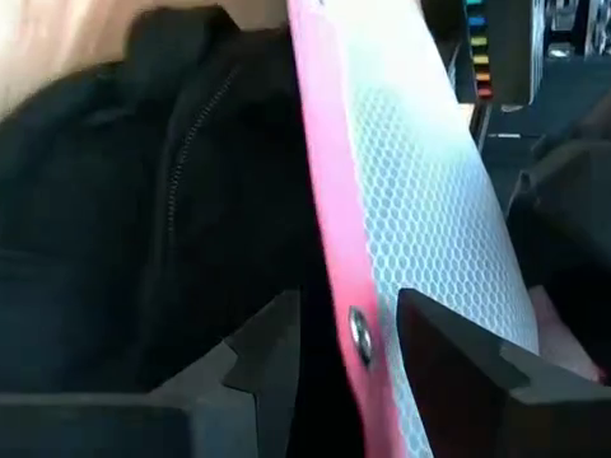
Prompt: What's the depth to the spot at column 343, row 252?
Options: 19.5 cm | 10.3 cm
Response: 10.3 cm

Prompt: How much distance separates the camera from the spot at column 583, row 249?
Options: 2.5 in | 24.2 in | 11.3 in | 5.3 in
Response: 5.3 in

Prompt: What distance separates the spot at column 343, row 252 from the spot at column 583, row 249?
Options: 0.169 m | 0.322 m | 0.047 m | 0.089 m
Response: 0.089 m

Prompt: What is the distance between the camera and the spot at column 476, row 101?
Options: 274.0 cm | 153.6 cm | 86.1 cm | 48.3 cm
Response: 48.3 cm

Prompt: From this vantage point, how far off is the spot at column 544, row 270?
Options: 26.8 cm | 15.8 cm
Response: 15.8 cm

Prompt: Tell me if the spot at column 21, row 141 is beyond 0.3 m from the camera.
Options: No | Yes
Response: No

